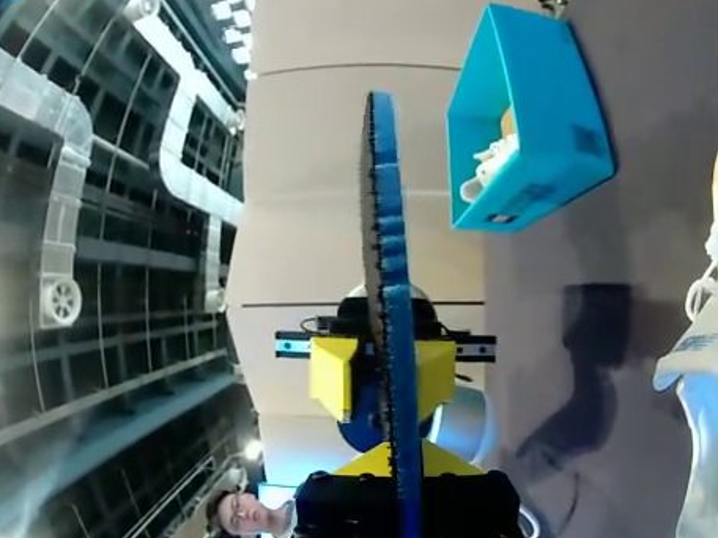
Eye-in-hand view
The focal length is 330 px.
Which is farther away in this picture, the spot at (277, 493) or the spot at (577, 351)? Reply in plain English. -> the spot at (277, 493)
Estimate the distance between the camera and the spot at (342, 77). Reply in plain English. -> Roughly 1.76 m.
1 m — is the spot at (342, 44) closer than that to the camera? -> no
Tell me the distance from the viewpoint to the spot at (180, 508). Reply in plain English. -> Close to 5.48 m.
